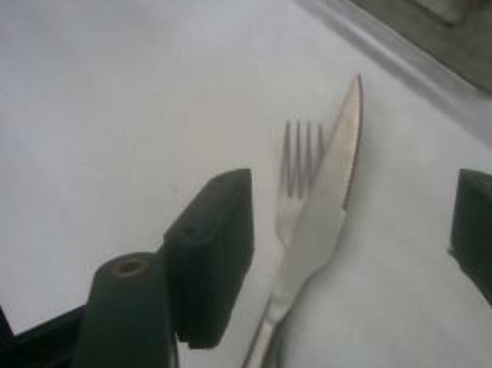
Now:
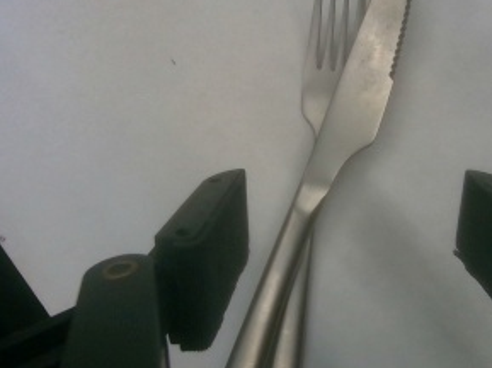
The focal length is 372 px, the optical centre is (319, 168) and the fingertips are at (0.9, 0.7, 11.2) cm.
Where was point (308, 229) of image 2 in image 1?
[278, 332]
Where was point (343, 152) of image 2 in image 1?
[303, 273]
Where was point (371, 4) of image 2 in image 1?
[328, 149]
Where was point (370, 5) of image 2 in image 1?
[326, 151]
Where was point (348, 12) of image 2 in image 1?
[310, 156]
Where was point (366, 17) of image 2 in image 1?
[323, 160]
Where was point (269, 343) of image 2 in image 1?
out of view
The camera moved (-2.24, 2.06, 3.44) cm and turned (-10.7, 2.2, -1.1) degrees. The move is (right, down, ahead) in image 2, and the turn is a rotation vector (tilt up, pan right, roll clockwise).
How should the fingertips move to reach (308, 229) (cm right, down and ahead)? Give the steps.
Match in image 1: (278, 332)
Lens distortion: small
Corrected for the turn = (278, 332) rotated by (10.7, -2.2, 1.1) degrees = (264, 254)
Disparity in x = 264 - 308 = -44 px
Pixels from centre = 264 - 319 = -55 px
Depth = (focal length * move right - pixels from centre * move ahead) / disparity = (372 * (-2.24) - (-55) * 3.44) / (-44) = (-833.28 - (-189.2)) / (-44) = -644.08 / (-44) = 14.6 cm
Right of the camera = (x - centre x) * depth / focal length = (308 - 319) * 14.6 / 372 = -0.4 cm
Down from the camera = (y - centre y) * depth / focal length = (229 - 168) * 14.6 / 372 = 2.4 cm
From the fingertips = (right, down, depth) - fingertips = (-0.4, 2.4, 14.6) - (0.9, 0.7, 11.2) = (-1.3, 1.7, 3.4) cm
Is that point where the fingertips would close? no
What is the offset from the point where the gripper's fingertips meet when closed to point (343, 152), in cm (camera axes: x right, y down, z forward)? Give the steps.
Match in image 1: (303, 273)
Lens distortion: small
Corrected for the turn = (303, 273) rotated by (10.7, -2.2, 1.1) degrees = (288, 201)
Disparity in x = 288 - 343 = -55 px
Pixels from centre = 288 - 319 = -31 px
Depth = (focal length * move right - pixels from centre * move ahead) / disparity = (372 * (-2.24) - (-31) * 3.44) / (-55) = (-833.28 - (-106.64)) / (-55) = -726.64 / (-55) = 13.2 cm
Right of the camera = (x - centre x) * depth / focal length = (343 - 319) * 13.2 / 372 = 0.9 cm
Down from the camera = (y - centre y) * depth / focal length = (152 - 168) * 13.2 / 372 = -0.6 cm
From the fingertips = (right, down, depth) - fingertips = (0.9, -0.6, 13.2) - (0.9, 0.7, 11.2) = (0.0, -1.3, 2.0) cm
Is that point where the fingertips would close? no
